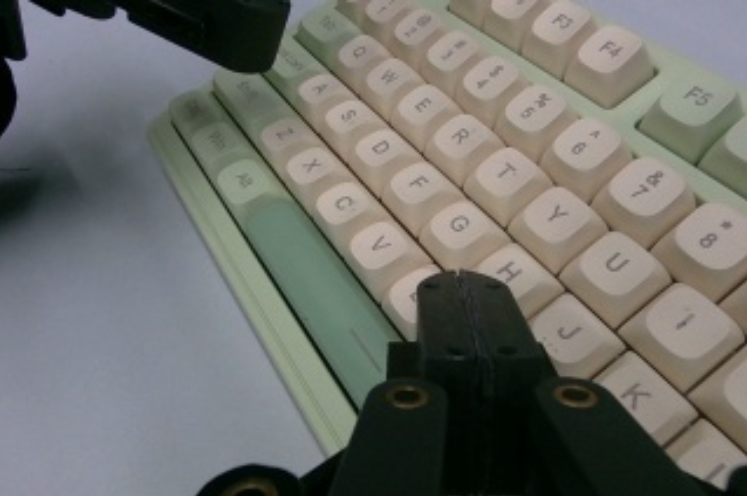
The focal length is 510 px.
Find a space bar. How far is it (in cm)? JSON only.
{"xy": [340, 317], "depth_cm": 12.4}
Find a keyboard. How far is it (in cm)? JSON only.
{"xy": [488, 136], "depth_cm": 14.1}
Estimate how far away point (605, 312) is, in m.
0.113
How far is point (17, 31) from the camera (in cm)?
14.2
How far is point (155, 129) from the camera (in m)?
0.187
